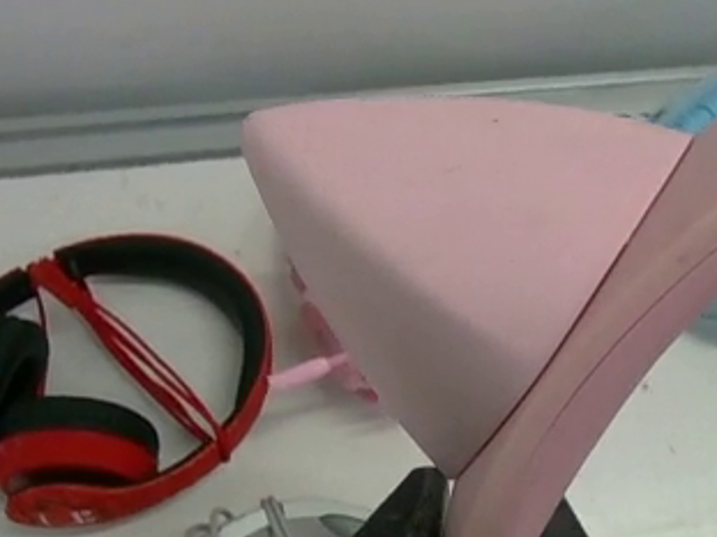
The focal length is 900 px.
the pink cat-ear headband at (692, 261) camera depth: 9.3 centimeters.
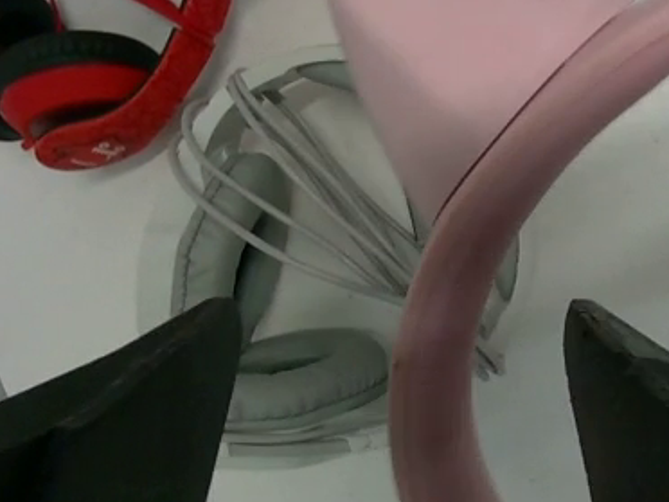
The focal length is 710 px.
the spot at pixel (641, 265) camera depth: 32.4 centimeters.
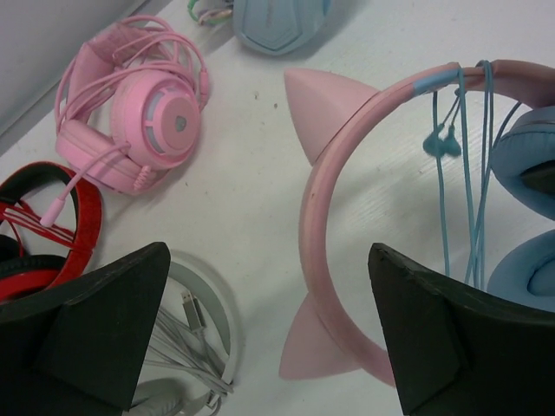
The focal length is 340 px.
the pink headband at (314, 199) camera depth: 15.8 centimeters.
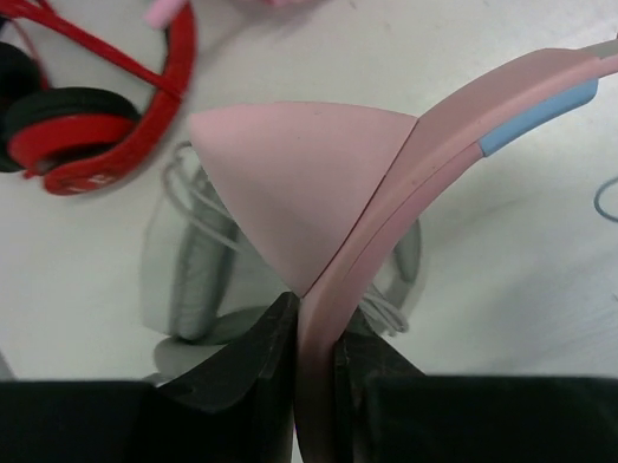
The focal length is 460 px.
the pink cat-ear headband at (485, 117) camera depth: 9.1 centimeters.
